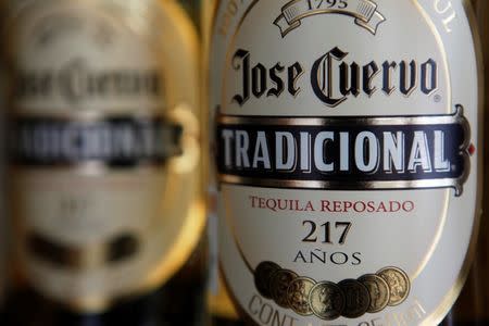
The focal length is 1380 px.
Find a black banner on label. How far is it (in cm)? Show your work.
Location: (345, 151)
Endpoints: (216, 153), (473, 151)
Span in the image = √((473 − 216)² + (153 − 151)²) = 257 px
Real span ≈ 6.9 cm
Distance from the camera = focal length × real span / span in the image = 1380 × 6.9 / 257 = 37.1 cm
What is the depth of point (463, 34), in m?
0.375
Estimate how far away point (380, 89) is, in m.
0.369
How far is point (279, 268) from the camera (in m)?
0.381
